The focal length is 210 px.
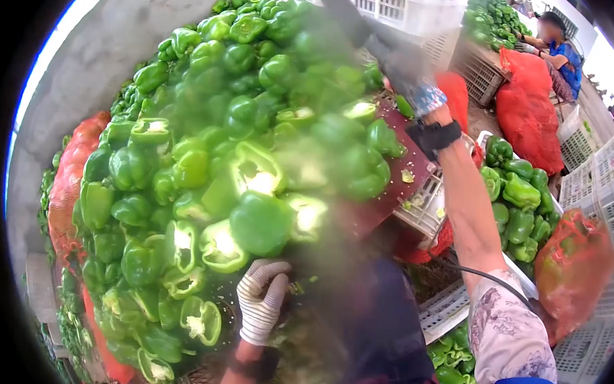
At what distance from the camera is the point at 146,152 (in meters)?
0.401

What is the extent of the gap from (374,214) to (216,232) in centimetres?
28.9

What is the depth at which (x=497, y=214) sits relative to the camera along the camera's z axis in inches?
14.96

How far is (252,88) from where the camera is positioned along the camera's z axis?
17.42 inches

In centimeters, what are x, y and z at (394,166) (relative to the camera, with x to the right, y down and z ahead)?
(17.1, -5.2, 39.1)

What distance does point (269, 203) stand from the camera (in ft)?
1.065

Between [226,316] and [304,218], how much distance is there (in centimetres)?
24.5

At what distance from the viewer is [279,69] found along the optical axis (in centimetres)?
38.0

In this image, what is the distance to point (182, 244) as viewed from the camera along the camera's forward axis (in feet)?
1.077

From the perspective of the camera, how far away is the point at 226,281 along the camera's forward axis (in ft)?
1.179

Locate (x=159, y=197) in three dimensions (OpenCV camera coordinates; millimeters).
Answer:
(-291, 8, 342)

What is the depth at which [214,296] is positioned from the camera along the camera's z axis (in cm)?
34.9

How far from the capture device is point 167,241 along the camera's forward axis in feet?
1.094

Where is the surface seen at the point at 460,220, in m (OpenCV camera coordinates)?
(0.202, 0.037, 0.225)

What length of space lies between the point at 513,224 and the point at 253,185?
24.27 inches
